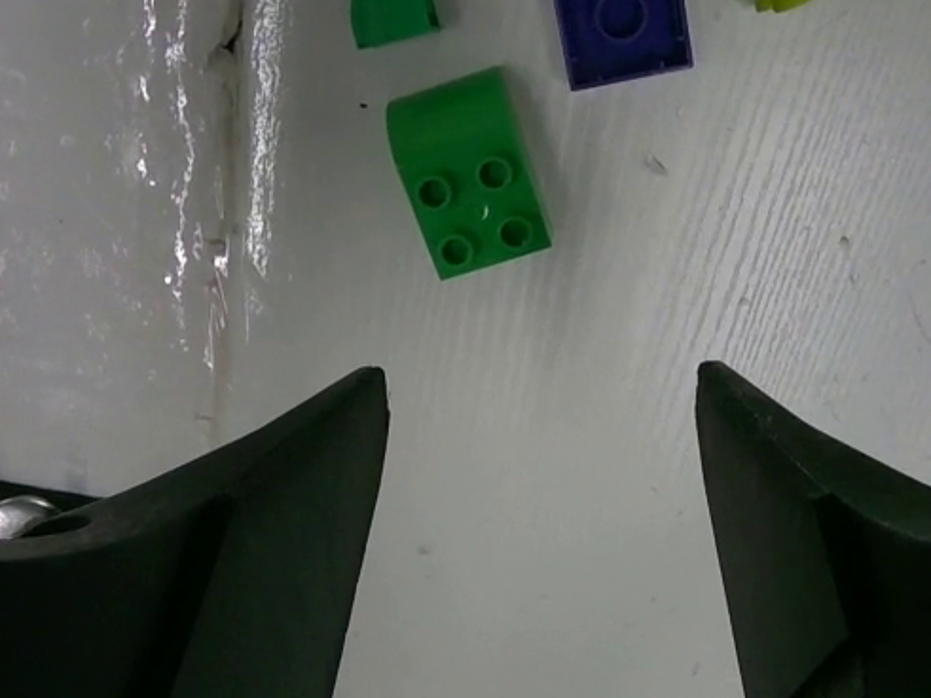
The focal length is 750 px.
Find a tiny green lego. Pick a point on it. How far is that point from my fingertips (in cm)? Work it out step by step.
Where the fingertips would meet: at (540, 381), depth: about 14.9 cm
Tiny green lego: at (456, 137), depth: about 18.8 cm
Ahead = object depth - fingertip depth = 18.8 - 14.9 = 3.9 cm
Right of the fingertips: about -2.3 cm
Down from the fingertips: about -5.6 cm
Straight-line distance = sqrt(ahead^2 + right^2 + down^2) = sqrt(3.9^2 + (-2.3)^2 + (-5.6)^2) = 7.2 cm
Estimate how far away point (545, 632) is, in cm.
26.4
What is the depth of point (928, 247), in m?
0.218
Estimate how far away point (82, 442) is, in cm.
23.3
